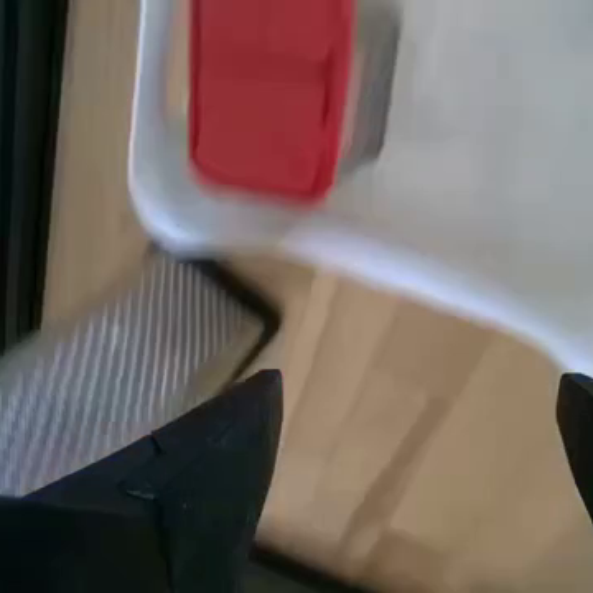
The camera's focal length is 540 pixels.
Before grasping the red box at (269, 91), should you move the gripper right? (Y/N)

N

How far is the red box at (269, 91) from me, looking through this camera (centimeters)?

Maybe 15.3 cm.

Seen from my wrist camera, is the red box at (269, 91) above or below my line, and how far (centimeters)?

6.0 cm up in the tool frame.

